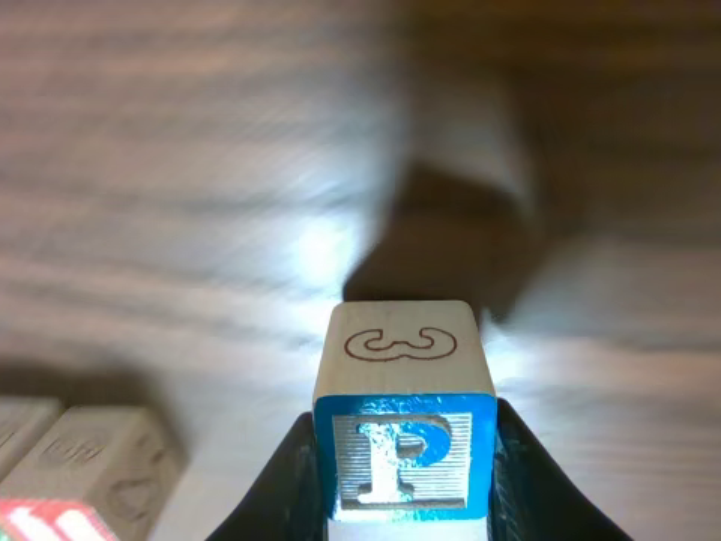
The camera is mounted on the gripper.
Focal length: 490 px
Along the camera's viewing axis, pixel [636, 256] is 3.5 inches out.
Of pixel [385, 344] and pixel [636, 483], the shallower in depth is pixel [385, 344].
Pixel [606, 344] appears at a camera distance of 4.0 inches.
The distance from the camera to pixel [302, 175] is 3.8 inches.
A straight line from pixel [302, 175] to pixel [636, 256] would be 2.6 inches long.
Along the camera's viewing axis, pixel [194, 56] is 3.4 inches out.
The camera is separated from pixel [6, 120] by 4.0 inches.
